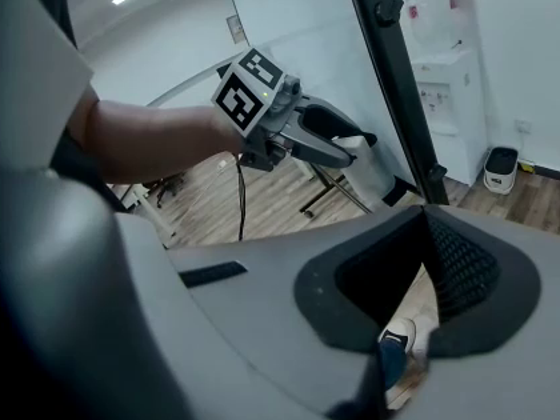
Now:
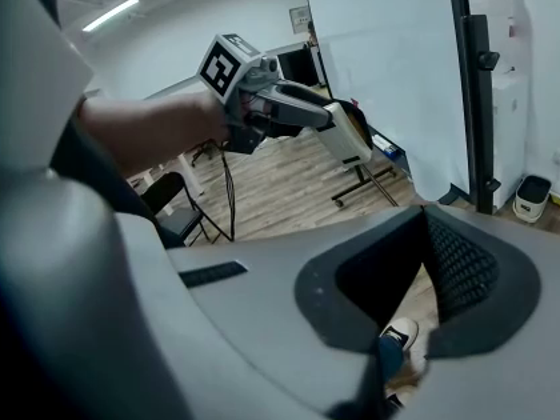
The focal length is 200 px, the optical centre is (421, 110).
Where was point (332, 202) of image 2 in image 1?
[301, 214]
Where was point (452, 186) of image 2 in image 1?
[397, 179]
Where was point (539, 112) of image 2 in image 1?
[493, 83]
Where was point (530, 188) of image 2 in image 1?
[497, 160]
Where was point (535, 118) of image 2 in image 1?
[490, 89]
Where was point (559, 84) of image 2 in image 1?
[509, 51]
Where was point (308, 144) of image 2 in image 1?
hidden
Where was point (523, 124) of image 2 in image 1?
[479, 98]
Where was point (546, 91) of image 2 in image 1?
[496, 60]
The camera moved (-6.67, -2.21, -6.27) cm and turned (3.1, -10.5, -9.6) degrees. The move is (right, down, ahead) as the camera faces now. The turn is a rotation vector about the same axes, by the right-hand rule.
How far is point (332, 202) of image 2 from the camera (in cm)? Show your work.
Match in image 1: (301, 214)
Lens distortion: too large to triangulate
Depth by eye ≈ 153.3 cm
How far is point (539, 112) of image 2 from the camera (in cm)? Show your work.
Match in image 1: (493, 83)
Lens distortion: too large to triangulate
Depth by eye ≈ 105.7 cm
